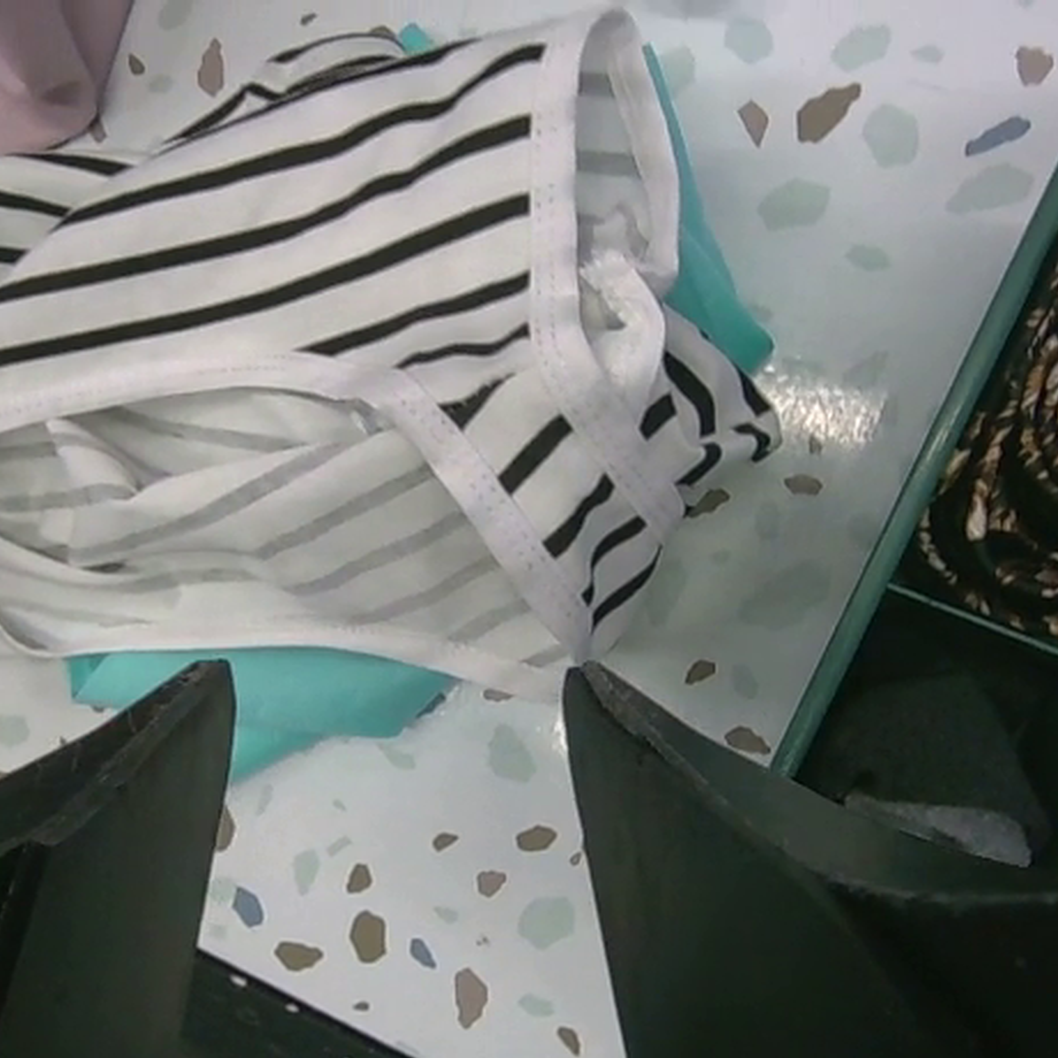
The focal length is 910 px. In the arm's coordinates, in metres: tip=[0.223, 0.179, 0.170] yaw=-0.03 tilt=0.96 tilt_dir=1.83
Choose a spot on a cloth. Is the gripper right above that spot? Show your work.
Cloth: pixel (288, 378)
Where the gripper would land: (549, 639)
Error right in the picture ≈ -0.063 m
Error up in the picture ≈ 0.071 m
Picture right, in the arm's axes = (cos(yaw), sin(yaw)) = (cos(-0.03), sin(-0.03)) = (1.000, -0.030)
Picture up, in the arm's axes = (-sin(yaw), cos(yaw)) = (0.030, 1.000)
Move = error right × picture right + error up × picture up = -0.063 × (1.000, -0.030) + 0.071 × (0.030, 1.000) = (-0.061, 0.073) m
Goal = tip + move = (0.223, 0.179) + (-0.061, 0.073) = (0.162, 0.252) m
Distance to move = √((-0.061)² + 0.073²) = 0.095 m
Lined up (within 0.02 m)? 0.095 ≥ 0.02, so no
